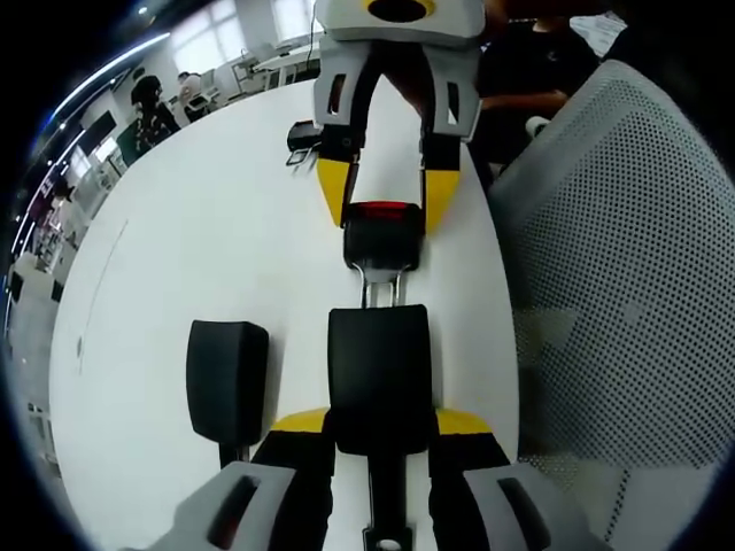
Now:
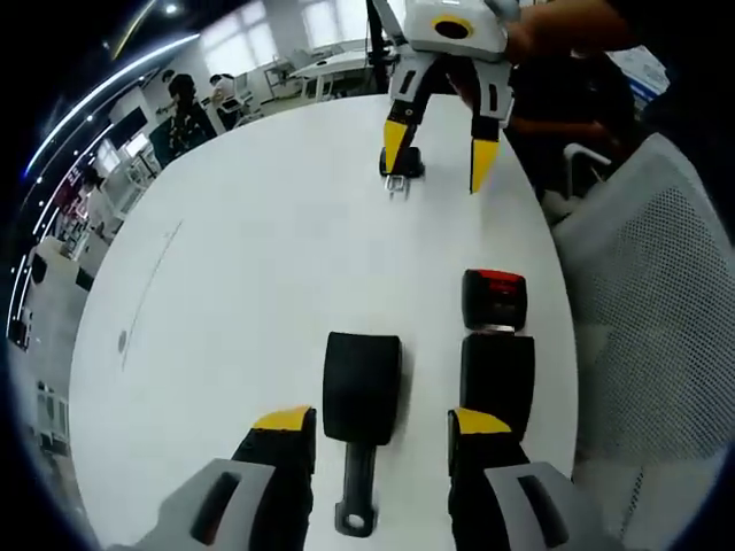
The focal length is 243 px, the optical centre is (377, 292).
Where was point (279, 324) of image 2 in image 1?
[179, 307]
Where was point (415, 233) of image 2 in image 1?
[310, 201]
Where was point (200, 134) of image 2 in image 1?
[166, 134]
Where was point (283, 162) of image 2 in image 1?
[212, 151]
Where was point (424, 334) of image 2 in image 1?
[301, 310]
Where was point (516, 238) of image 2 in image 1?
hidden
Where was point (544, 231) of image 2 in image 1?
[474, 186]
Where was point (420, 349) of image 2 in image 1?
[296, 327]
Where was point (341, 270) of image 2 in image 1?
[233, 247]
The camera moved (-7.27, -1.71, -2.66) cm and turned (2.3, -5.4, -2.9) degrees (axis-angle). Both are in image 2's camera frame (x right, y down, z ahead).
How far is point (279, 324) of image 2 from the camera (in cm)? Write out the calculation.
Match in image 1: (179, 307)
Lens distortion: too large to triangulate
Depth by eye ≈ 20.4 cm
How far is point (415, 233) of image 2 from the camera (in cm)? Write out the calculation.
Match in image 1: (310, 201)
Lens distortion: too large to triangulate
Depth by eye ≈ 23.1 cm
